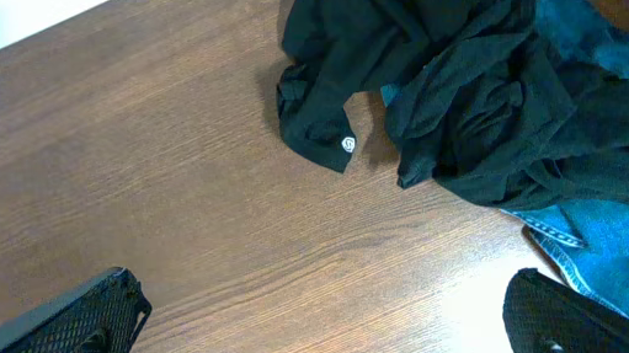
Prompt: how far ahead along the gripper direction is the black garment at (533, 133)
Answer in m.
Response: 0.258 metres

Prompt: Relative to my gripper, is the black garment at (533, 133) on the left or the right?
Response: right

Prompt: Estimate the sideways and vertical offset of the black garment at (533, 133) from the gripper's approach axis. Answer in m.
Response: 0.190 metres to the right, 0.068 metres down

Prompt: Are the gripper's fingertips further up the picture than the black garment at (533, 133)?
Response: no

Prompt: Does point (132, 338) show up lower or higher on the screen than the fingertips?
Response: lower

